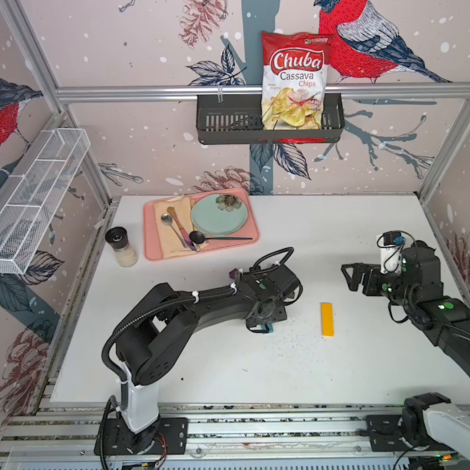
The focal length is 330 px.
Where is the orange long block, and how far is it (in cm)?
(328, 312), 94.2 cm
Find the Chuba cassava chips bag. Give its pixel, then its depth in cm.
(294, 64), 83.9 cm
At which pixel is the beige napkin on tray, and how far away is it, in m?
(173, 246), 1.077 m
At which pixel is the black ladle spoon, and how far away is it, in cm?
(195, 237), 108.5 cm
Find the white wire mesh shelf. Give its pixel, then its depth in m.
(6, 244), 0.709 m
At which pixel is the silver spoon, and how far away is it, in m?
(166, 218), 1.143 m
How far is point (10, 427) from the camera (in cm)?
77.4
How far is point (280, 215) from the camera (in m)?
1.19
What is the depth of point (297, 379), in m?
0.83
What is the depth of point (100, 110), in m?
1.00
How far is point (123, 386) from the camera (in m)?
0.54
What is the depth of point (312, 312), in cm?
94.7
